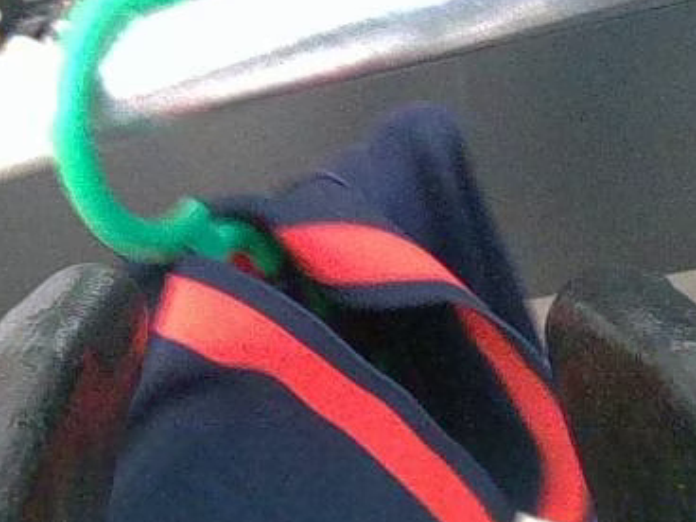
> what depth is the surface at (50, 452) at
Around 0.064 meters.
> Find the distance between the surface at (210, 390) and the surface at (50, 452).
Around 0.060 meters.
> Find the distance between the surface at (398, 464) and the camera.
Around 0.132 meters.
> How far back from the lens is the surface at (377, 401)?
Around 0.127 meters.
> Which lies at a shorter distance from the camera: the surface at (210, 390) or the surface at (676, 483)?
The surface at (676, 483).
